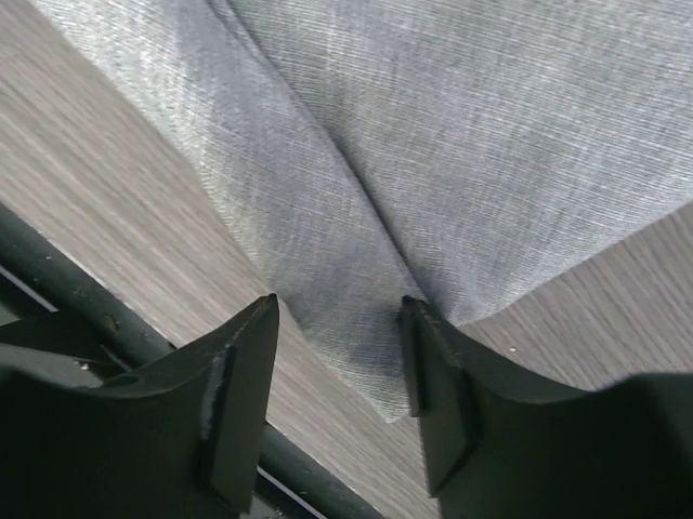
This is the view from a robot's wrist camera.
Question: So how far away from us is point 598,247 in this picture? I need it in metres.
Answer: 0.137

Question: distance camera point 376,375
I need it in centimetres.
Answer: 15.9

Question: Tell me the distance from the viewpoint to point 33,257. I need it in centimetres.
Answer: 18.6

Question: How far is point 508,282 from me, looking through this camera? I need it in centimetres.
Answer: 14.5

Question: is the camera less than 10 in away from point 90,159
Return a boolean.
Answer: True

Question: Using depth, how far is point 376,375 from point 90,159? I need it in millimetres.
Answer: 128

